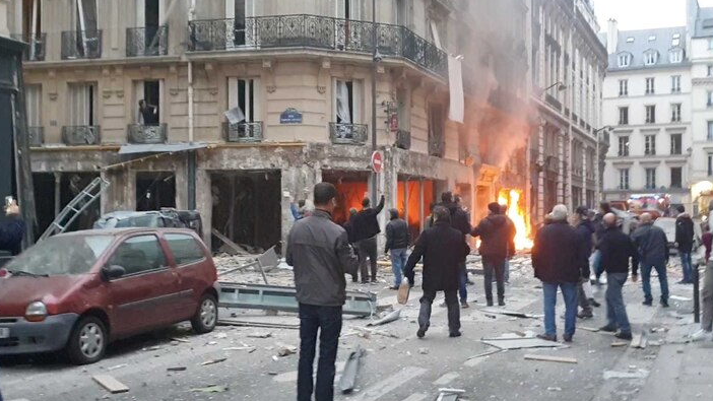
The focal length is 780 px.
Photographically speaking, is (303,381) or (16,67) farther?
(16,67)

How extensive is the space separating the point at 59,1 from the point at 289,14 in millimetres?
8586

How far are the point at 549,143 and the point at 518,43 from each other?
10643 millimetres

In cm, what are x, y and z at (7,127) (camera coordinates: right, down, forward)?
(-654, -137, 1468)

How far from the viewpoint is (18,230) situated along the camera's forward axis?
5658 mm

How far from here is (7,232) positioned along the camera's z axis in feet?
18.2

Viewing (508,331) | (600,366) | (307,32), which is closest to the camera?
(600,366)

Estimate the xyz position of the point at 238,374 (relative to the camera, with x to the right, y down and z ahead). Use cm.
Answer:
(-123, 180, 808)

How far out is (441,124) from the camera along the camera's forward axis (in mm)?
30564

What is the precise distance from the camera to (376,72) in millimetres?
24177

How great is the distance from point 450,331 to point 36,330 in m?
5.10

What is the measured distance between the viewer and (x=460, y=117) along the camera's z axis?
2798cm

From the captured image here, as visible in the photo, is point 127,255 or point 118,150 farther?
point 118,150

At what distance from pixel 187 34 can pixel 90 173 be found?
5.85 m

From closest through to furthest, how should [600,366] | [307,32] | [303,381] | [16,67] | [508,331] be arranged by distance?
[303,381] < [600,366] < [508,331] < [16,67] < [307,32]

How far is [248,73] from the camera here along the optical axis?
2579 cm

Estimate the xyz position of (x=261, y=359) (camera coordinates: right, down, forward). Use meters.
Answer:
(-1.08, 1.82, 8.90)

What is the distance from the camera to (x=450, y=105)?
28.3m

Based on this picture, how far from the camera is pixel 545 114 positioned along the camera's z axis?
4529 centimetres

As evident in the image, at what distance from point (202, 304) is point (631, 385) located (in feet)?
18.6

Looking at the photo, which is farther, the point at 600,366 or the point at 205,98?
the point at 205,98

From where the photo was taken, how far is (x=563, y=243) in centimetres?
985

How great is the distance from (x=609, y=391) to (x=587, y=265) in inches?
144
